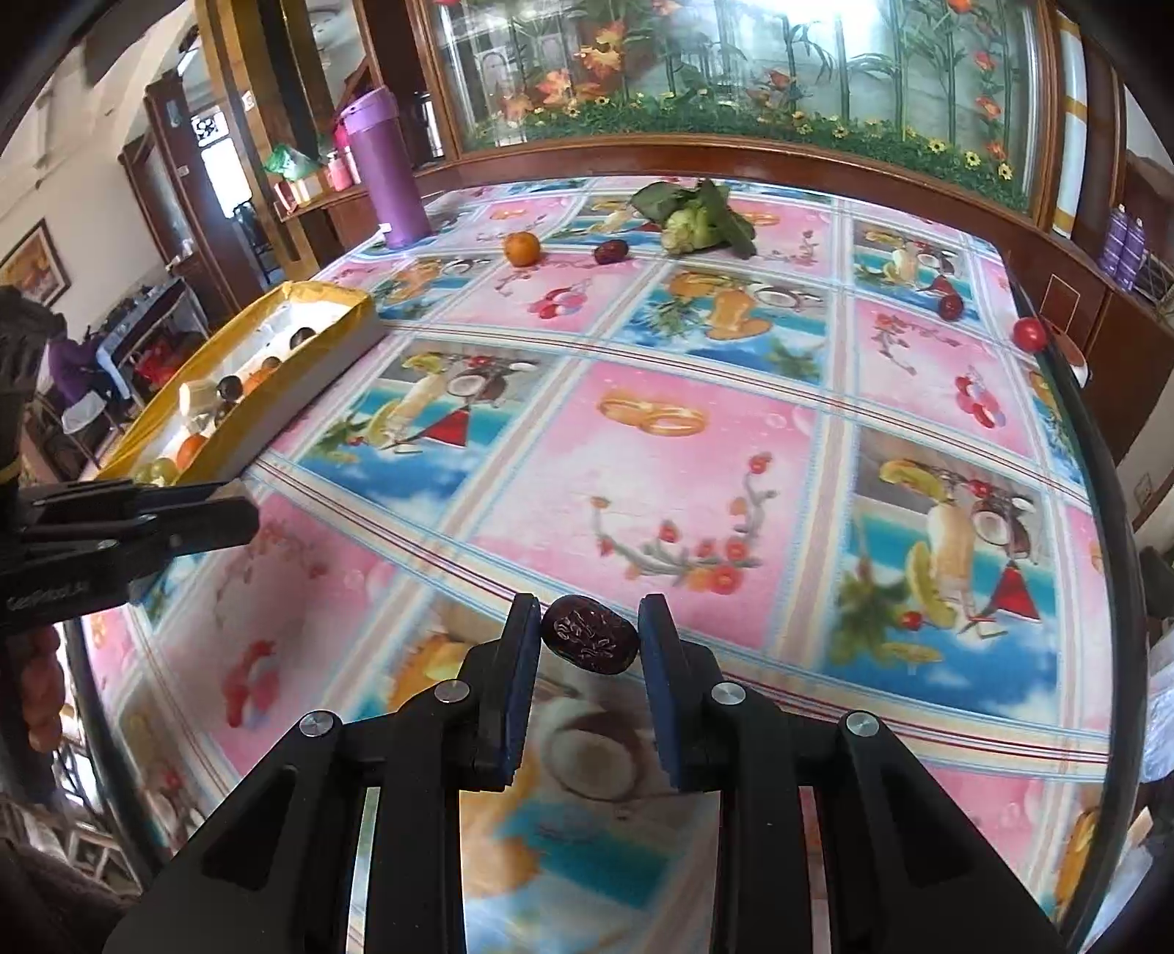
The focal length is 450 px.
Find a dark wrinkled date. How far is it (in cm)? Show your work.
Pixel: (593, 637)
Opposite edges: (546, 610), (631, 661)
Size in pixels = √((631 − 546)² + (661 − 610)²) = 99 px
Real size ≈ 2.8 cm
Depth = focal length × real size / size in pixels = 450 × 2.8 / 99 = 12.7 cm
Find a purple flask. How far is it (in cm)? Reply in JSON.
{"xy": [393, 203], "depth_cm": 43.6}
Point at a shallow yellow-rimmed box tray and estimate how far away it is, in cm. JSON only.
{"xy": [344, 319], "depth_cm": 27.1}
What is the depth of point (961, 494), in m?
0.156
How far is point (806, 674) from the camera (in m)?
0.129
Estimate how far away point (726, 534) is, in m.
0.168
